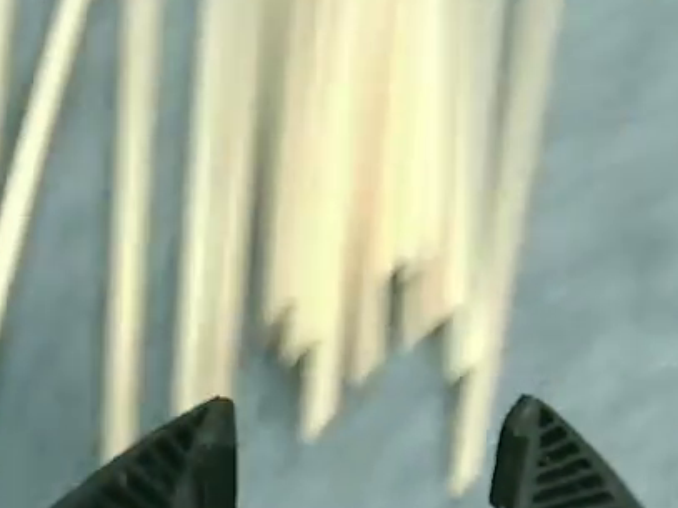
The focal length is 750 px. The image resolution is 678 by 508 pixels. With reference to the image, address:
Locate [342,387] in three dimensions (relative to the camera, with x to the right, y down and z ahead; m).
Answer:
(0.001, 0.033, 0.184)

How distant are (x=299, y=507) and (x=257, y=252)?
6.2 cm

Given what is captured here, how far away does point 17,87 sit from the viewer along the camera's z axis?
0.569ft

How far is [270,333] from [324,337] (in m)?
0.01

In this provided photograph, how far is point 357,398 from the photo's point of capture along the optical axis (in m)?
0.18

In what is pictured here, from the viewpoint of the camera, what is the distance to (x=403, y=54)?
0.20m

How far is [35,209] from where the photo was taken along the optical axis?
17.1cm

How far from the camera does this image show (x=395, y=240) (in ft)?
0.63

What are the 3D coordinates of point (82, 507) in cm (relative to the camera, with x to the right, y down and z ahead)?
(-3.3, 3.3, 9.5)

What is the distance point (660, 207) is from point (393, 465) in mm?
104

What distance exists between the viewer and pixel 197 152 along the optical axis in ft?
0.60

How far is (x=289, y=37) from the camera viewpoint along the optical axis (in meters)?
0.19

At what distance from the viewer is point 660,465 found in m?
0.20

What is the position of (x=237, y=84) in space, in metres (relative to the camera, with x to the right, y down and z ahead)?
(-0.025, -0.042, 0.186)

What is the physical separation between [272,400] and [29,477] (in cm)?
5.7

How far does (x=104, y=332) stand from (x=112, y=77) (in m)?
0.06

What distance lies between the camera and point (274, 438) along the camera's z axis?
0.18 metres

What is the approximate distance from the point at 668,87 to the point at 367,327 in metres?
0.11
